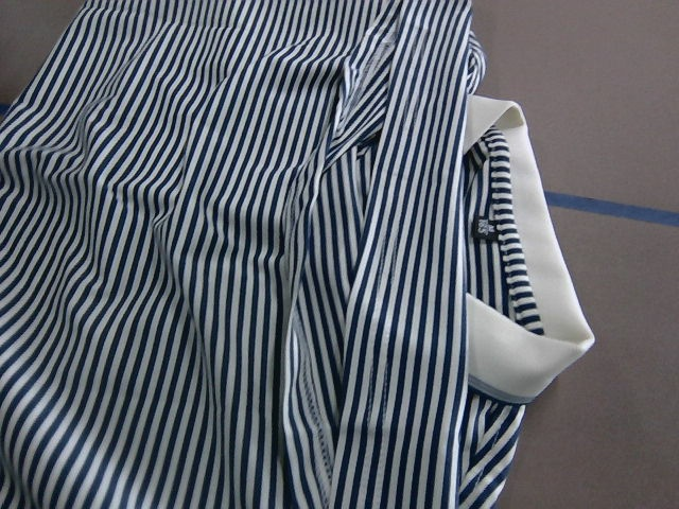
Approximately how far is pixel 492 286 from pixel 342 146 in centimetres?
11.4

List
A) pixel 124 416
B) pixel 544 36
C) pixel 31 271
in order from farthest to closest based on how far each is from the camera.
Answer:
pixel 544 36
pixel 31 271
pixel 124 416

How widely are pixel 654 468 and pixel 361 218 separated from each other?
0.176m

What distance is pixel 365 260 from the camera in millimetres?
243

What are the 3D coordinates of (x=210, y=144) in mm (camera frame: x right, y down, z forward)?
(-76, -64, 288)

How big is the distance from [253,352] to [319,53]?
211mm

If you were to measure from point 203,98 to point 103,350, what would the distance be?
169mm

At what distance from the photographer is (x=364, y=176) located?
0.278 metres

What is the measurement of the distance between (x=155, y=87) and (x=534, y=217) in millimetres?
247

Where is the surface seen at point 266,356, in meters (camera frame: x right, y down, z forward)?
(-0.035, 0.049, 0.230)

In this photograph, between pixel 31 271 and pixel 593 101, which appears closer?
pixel 31 271

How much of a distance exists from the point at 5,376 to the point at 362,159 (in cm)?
20.9

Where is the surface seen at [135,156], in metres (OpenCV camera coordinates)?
(-0.121, -0.057, 0.289)

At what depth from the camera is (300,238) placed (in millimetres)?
252

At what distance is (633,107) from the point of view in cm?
32.4

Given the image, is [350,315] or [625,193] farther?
[625,193]

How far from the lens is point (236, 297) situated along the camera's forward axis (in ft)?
0.792

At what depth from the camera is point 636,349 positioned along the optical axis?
0.797 ft

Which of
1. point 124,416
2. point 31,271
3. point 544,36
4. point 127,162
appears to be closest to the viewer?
point 124,416

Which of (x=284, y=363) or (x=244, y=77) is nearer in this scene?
(x=284, y=363)

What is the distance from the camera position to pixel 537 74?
33.9cm

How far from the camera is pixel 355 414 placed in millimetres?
215

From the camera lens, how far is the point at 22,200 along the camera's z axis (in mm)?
279
